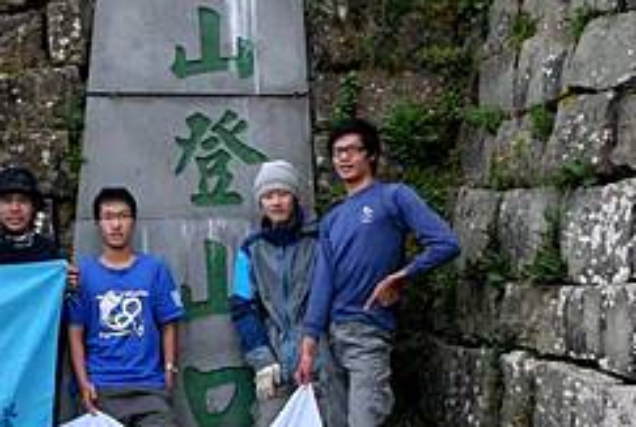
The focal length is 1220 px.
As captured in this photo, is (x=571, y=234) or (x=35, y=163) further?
(x=35, y=163)

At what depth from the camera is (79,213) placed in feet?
20.8

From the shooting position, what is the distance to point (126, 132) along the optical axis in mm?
6483

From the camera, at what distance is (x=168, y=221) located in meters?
6.38

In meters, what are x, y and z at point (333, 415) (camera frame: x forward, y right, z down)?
(5.85, 0.07, 0.95)

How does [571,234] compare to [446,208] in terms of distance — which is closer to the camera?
[571,234]

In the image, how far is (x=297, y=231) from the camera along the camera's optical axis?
239 inches

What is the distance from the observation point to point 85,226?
20.8 feet

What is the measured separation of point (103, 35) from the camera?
6.61 metres

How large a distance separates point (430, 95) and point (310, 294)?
1.57m

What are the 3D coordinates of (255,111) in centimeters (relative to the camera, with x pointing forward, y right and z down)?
(663, -34, -55)

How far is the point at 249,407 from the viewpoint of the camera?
6.26 m

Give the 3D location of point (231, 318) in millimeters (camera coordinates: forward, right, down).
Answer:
(6335, -449, 542)

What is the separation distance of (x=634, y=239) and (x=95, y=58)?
3.11 metres

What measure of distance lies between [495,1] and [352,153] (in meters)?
1.39

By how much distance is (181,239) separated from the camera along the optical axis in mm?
6377

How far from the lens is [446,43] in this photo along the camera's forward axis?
6.94 m

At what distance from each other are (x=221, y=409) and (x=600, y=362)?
2089 millimetres

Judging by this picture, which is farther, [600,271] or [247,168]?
[247,168]

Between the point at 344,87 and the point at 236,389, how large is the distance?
1756 millimetres

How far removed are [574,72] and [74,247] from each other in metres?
2.65
